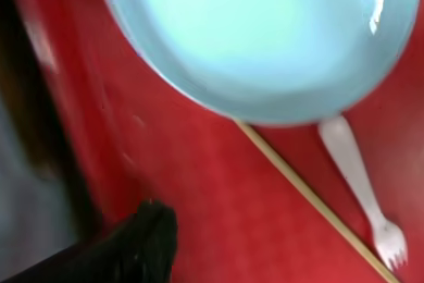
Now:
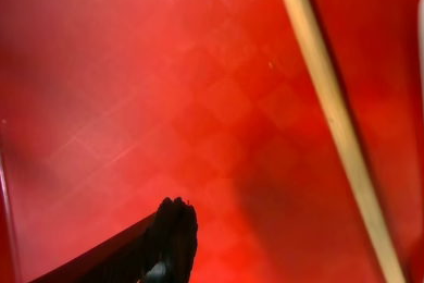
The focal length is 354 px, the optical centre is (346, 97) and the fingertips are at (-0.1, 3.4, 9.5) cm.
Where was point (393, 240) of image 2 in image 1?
[352, 231]
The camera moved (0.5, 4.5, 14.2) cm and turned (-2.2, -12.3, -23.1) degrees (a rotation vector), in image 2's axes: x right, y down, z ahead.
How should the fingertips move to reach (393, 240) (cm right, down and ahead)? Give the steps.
Same point in image 1: (352, 231)
Lens distortion: small
Without the rotation = (352, 231) rotated by (2.2, 12.3, 23.1) degrees = (376, 224)
Parallax in x = 376 - 393 = -17 px
Pixels from centre = 376 - 346 = 30 px
Depth = (focal length · move right - pixels from centre · move ahead) / parallax = (354 · 0.5 - 30 · 14.2) / (-17) = (177 - 426) / (-17) = -249 / (-17) = 14.6 cm
Right of the camera = (x - centre x) · depth / focal length = (393 - 346) · 14.6 / 354 = 1.9 cm
Down from the camera = (y - centre y) · depth / focal length = (240 - 97) · 14.6 / 354 = 5.9 cm
From the fingertips = (right, down, depth) - fingertips = (1.9, 5.9, 14.6) - (-0.1, 3.4, 9.5) = (2.0, 2.5, 5.1) cm
Between the fingers? no
